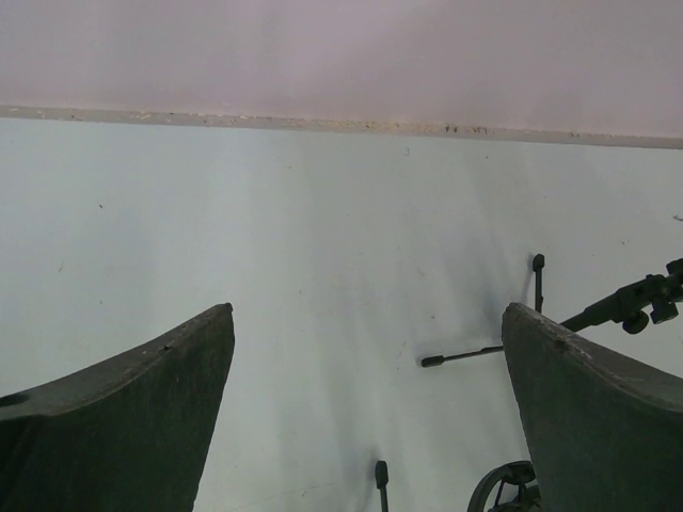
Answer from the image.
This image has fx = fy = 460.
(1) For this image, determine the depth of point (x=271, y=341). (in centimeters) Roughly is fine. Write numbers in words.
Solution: Forty-five centimetres.
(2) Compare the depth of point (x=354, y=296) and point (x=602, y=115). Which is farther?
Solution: Point (x=602, y=115).
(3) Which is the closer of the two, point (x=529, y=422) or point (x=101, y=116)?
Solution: Point (x=529, y=422).
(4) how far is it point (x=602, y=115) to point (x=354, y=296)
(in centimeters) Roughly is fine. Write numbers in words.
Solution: Forty-nine centimetres.
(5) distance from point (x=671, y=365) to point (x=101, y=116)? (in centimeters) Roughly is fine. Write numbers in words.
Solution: Seventy-three centimetres.
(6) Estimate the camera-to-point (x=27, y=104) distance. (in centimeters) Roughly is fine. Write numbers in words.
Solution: Fifty-one centimetres.
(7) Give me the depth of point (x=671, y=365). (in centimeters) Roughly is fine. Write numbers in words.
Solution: Fifty-three centimetres.
